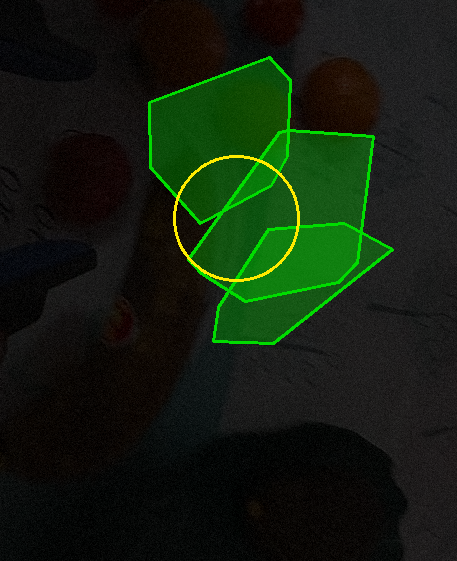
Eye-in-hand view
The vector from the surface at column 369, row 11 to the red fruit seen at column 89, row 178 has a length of 245 mm.
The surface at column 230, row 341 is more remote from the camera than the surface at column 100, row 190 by 63 mm.
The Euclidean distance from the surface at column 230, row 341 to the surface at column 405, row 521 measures 233 mm.
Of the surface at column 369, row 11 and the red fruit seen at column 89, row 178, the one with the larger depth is the surface at column 369, row 11.
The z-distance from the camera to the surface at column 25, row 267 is 95 mm.
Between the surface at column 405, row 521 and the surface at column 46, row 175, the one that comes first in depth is the surface at column 46, row 175.
